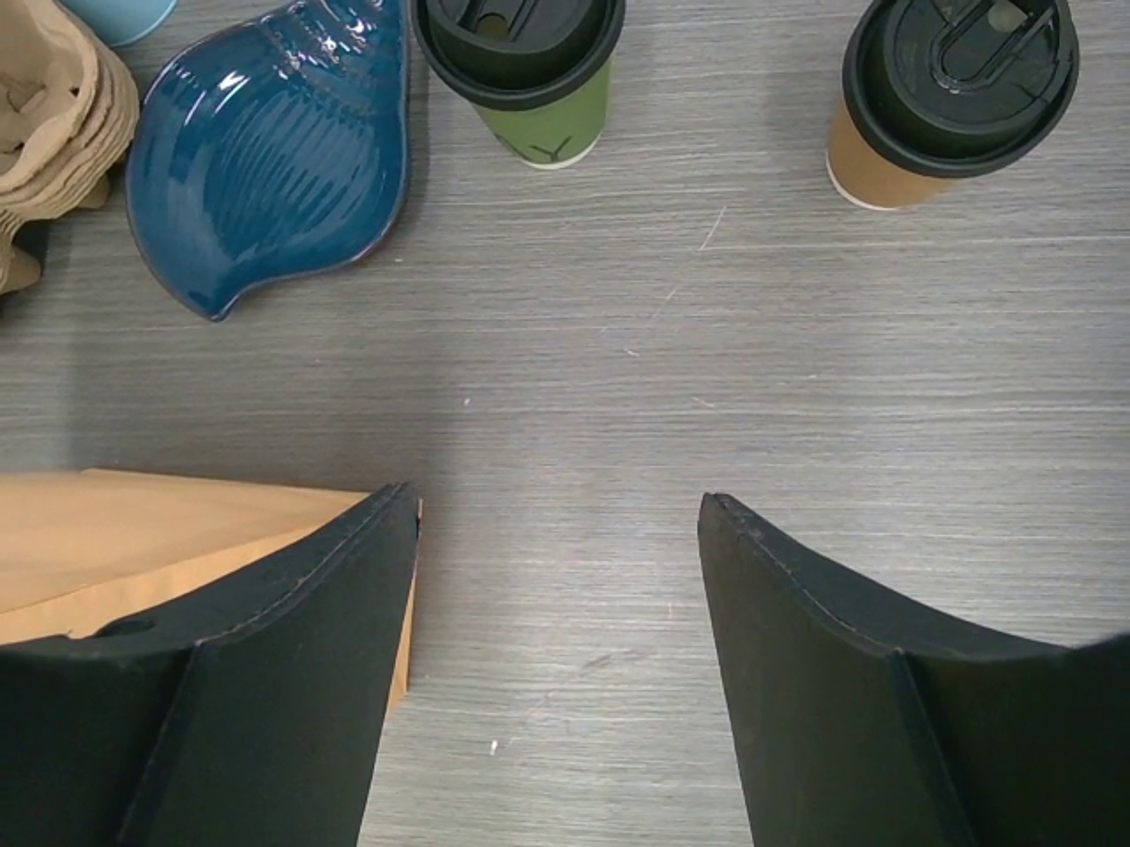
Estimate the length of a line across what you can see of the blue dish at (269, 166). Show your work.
True span ≈ 17.1 cm
Edges: (129, 215), (407, 94)
Apparent span = √((407 − 129)² + (215 − 94)²) = 303 px
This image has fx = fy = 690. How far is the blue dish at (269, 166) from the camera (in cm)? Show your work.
Distance = focal length × true span ÷ apparent span = 690 × 17.1 ÷ 303 = 38.9 cm
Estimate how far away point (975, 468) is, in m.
0.361
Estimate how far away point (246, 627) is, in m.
0.074
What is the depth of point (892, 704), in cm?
6.2
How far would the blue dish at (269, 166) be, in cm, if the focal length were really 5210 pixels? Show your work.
Distance = focal length × true span ÷ apparent span = 5210 × 17.1 ÷ 303 = 294.0 cm
